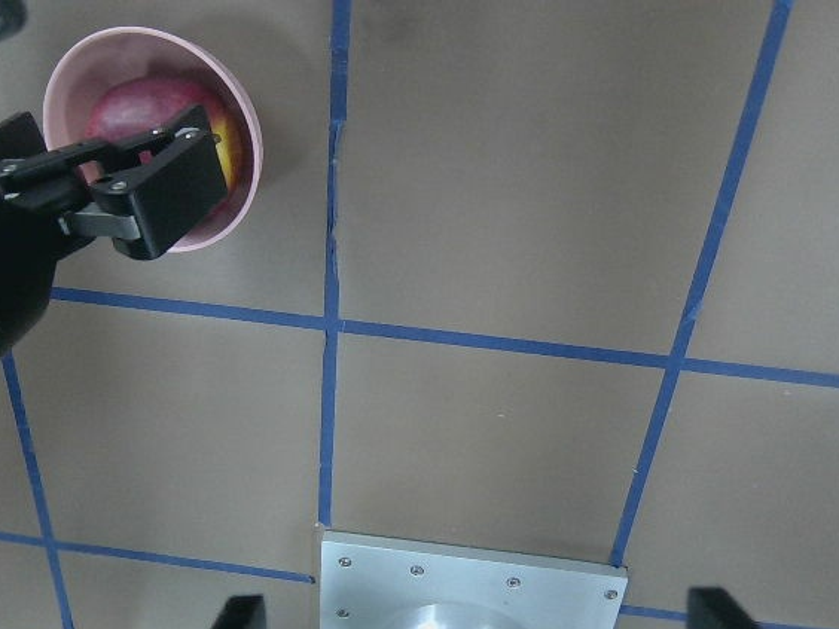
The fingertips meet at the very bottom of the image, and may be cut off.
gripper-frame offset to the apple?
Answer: Left 162 mm, up 170 mm, forward 219 mm
